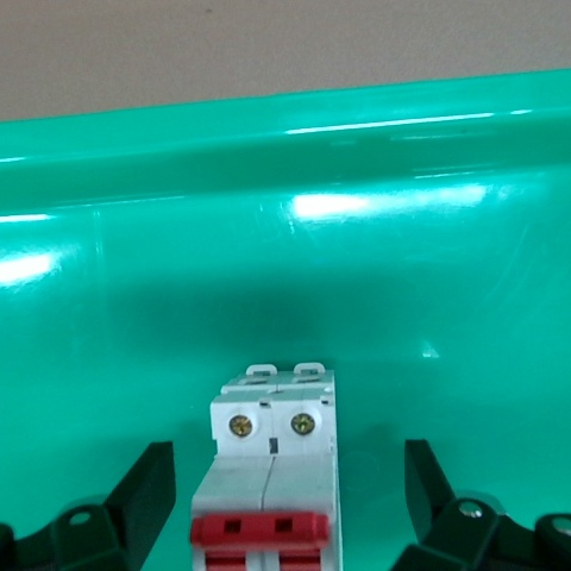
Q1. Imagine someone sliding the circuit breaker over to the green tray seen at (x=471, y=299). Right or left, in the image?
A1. right

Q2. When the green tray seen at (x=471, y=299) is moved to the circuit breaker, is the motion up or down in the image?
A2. down

